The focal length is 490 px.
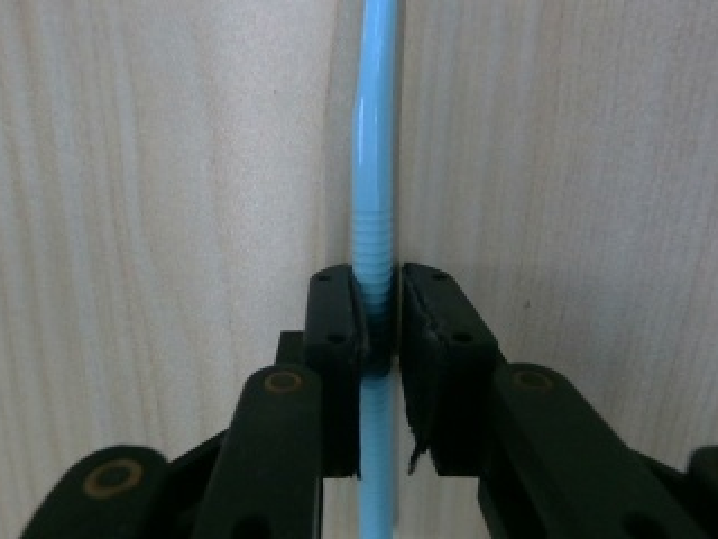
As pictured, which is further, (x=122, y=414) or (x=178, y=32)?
(x=122, y=414)

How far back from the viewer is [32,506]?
0.431 ft

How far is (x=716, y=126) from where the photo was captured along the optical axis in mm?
99

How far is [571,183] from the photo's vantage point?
0.103 m

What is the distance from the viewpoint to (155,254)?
0.362 feet

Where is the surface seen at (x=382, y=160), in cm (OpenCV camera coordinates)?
(0.5, -2.2, 10.1)

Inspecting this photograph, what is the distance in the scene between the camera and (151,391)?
0.120m

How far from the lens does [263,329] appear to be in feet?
0.375

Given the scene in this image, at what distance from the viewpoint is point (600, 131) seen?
100 millimetres

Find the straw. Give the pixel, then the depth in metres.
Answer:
(378,135), 0.100 metres

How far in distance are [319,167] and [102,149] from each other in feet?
0.158

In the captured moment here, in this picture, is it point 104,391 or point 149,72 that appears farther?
point 104,391

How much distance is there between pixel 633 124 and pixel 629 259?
28mm

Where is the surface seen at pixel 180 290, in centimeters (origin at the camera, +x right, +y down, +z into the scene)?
(-4.2, 0.5, 11.3)

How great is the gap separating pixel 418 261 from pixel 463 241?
1.2 cm

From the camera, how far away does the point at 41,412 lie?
123 mm

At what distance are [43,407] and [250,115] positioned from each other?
0.304 feet
